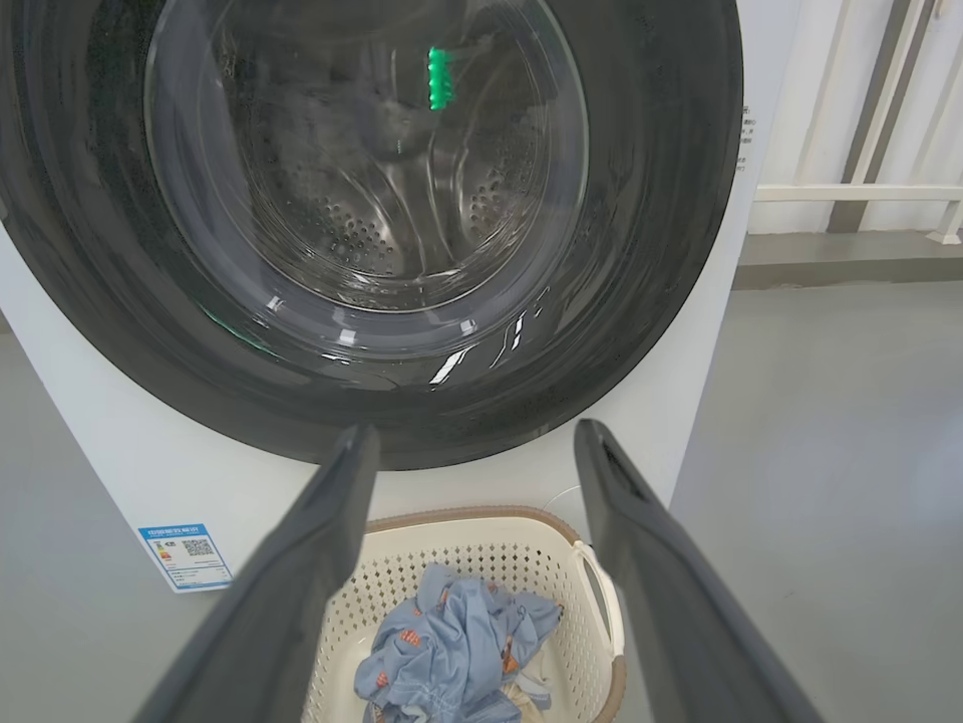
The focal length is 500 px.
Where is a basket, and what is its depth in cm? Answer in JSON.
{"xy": [471, 556], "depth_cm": 51.5}
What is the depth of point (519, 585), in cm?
53.1
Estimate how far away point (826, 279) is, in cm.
132.8
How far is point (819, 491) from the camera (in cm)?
68.9
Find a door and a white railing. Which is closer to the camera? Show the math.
Door: at (663, 252), depth ≈ 35.8 cm
White railing: at (953, 190), depth ≈ 135.4 cm
Comparison: 35.8 < 135.4
Closer: door
